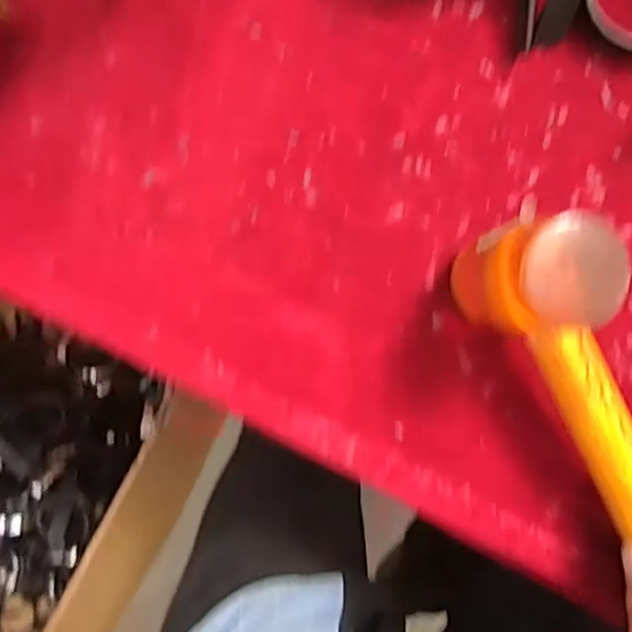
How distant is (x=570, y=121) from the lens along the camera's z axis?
0.382m

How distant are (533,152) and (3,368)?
0.979m

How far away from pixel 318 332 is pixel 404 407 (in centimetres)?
6.7

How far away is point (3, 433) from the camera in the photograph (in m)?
0.935

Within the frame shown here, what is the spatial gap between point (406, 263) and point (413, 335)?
0.043 m

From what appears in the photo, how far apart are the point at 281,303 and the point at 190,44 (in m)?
0.171

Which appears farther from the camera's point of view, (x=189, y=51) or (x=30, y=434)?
(x=30, y=434)

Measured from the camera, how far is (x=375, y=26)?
0.391 m

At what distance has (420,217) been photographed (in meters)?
0.379

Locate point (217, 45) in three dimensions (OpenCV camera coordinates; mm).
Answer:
(-60, -168, 392)

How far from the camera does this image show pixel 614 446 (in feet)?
1.021

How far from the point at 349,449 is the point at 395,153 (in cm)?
18.0

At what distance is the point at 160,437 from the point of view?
72.1cm

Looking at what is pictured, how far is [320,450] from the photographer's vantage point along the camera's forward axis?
14.50 inches

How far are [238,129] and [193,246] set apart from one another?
77mm

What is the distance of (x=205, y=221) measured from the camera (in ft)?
1.253

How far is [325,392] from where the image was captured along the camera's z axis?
1.224ft

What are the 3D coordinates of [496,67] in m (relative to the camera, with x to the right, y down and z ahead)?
(0.113, -0.155, 0.383)

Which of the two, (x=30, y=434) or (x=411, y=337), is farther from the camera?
(x=30, y=434)

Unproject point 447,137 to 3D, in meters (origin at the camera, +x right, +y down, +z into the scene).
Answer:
(0.082, -0.110, 0.382)
